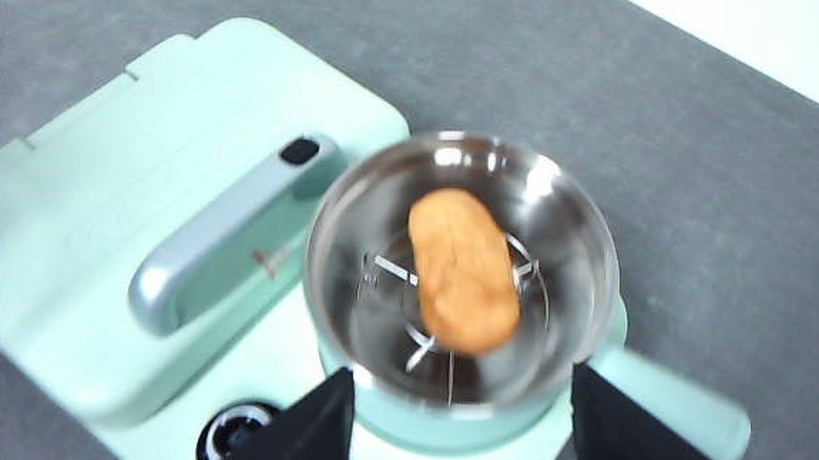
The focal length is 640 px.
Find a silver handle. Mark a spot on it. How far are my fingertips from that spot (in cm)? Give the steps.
Where the fingertips would meet: at (466, 387), depth ~ 12.3 cm
Silver handle: at (294, 177), depth ~ 34.4 cm
Ahead = object depth - fingertip depth = 34.4 - 12.3 = 22.1 cm
Right of the fingertips ~ -9.1 cm
Down from the fingertips ~ -5.9 cm
Distance = sqrt(ahead**2 + right**2 + down**2) = sqrt(22.1**2 + (-9.1)**2 + (-5.9)**2) = 24.6 cm
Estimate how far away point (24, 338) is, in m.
0.324
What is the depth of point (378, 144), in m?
0.405
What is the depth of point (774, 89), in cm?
59.7
